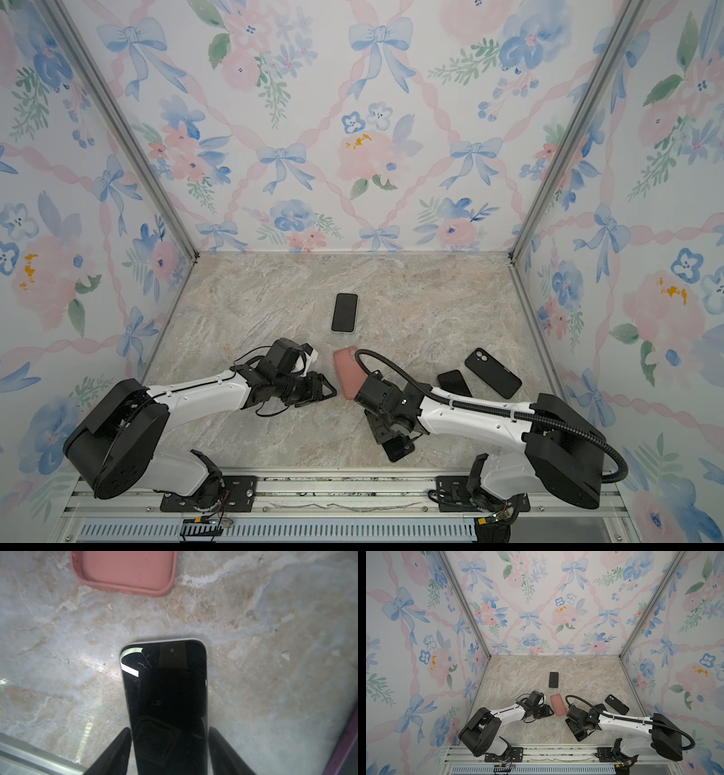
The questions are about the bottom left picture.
What vertical jog, in the gripper's frame, puts the fingertips in line with the phone seen at (166, 686)?

25 millimeters up

Would moving the gripper 44 millimeters in its pointing direction leave it still before the phone seen at (166, 686)?

no

